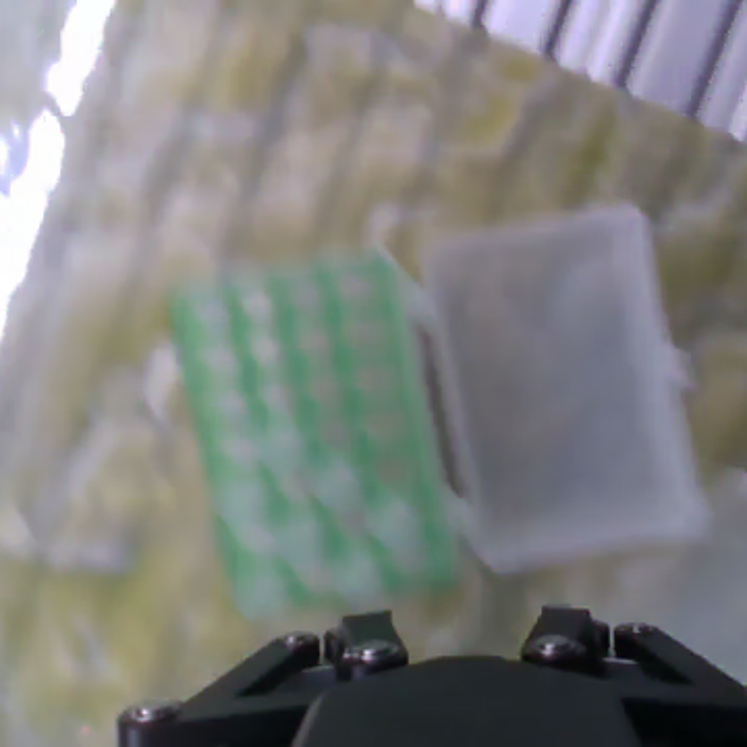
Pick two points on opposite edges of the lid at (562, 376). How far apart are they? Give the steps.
Physical span ≈ 17.0 cm
Edges: (536, 224), (592, 553)
Apparent span = √((592 − 536)² + (553 − 224)²) = 334 px
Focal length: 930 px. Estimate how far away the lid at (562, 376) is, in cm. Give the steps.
Distance = focal length × physical span / apparent span = 930 × 17.0 / 334 = 47.3 cm
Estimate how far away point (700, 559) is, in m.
0.477
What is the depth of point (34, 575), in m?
0.480
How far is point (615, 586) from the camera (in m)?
0.478
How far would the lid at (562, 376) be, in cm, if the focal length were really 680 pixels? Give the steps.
Distance = focal length × physical span / apparent span = 680 × 17.0 / 334 = 34.6 cm
